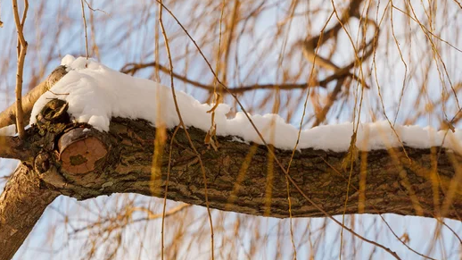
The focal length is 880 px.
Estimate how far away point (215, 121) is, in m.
2.23
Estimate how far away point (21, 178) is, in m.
2.07
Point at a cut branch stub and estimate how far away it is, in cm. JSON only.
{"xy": [80, 151], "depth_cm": 191.8}
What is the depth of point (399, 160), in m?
2.35
